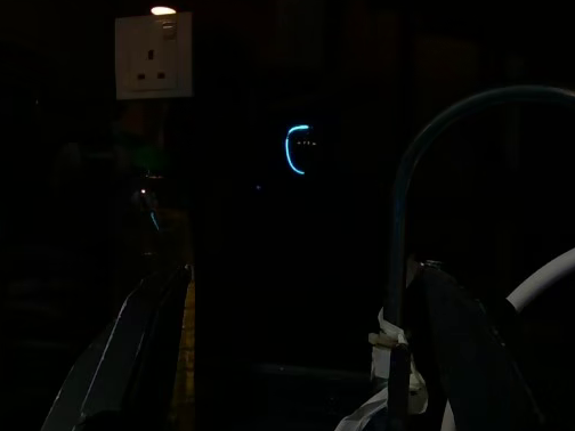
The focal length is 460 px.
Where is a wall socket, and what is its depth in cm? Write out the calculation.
Location: (152, 43)
Edge pixels: (153, 16), (154, 97)
Span in pixels = sqrt((154 - 153)**2 + (97 - 16)**2) = 81 px
Actual span ~ 7.8 cm
Distance = focal length * actual span / span in pixels = 460 * 7.8 / 81 = 44.3 cm
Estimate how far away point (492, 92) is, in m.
0.306
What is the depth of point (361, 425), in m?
0.355
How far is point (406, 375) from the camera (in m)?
0.343
